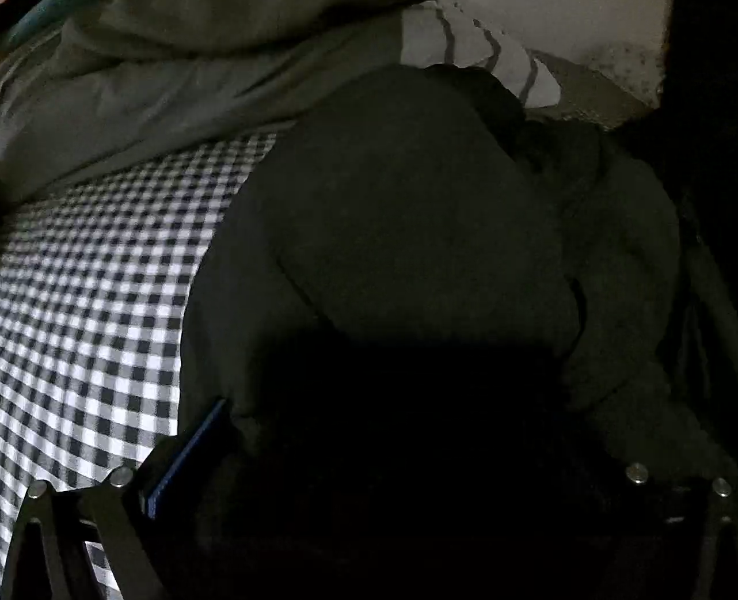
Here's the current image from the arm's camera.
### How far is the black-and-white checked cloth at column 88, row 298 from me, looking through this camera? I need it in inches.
7.4 inches

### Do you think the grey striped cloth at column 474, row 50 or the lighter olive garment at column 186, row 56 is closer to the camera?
the lighter olive garment

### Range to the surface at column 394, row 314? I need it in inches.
4.4 inches

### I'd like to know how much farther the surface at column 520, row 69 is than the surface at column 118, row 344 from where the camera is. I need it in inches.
4.6 inches

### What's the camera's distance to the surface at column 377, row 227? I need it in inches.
4.6 inches

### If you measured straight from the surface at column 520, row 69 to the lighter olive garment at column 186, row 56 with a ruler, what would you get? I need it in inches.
12.7 inches

